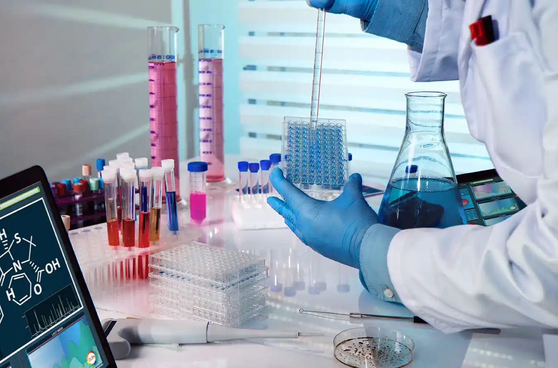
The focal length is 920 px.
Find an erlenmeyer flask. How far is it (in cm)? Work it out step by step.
Location: (423, 171)
Edge pixels: (419, 226), (426, 92)
Span in the image = sqrt((426 - 419)^2 + (226 - 92)^2) = 134 px
Actual span ≈ 18.2 cm
Depth = focal length * actual span / span in the image = 920 * 18.2 / 134 = 125.0 cm
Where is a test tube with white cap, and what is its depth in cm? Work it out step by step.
Location: (144, 206)
Edge pixels: (143, 247), (146, 168)
Span in the image = sqrt((146 - 143)^2 + (247 - 168)^2) = 79 px
Actual span ≈ 11.7 cm
Depth = focal length * actual span / span in the image = 920 * 11.7 / 79 = 136.3 cm
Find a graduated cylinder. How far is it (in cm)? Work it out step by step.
Location: (164, 95)
Edge pixels: (160, 27), (179, 199)
Span in the image = sqrt((179 - 160)^2 + (199 - 27)^2) = 173 px
Actual span ≈ 30.4 cm
Depth = focal length * actual span / span in the image = 920 * 30.4 / 173 = 161.7 cm
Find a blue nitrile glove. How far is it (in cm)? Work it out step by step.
Location: (326, 218)
Edge pixels: (269, 178), (363, 237)
Span in the image = sqrt((363 - 269)^2 + (237 - 178)^2) = 111 px
Actual span ≈ 14.4 cm
Depth = focal length * actual span / span in the image = 920 * 14.4 / 111 = 119.4 cm
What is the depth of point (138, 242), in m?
1.33
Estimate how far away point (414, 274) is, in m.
1.06
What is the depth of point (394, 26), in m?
1.36
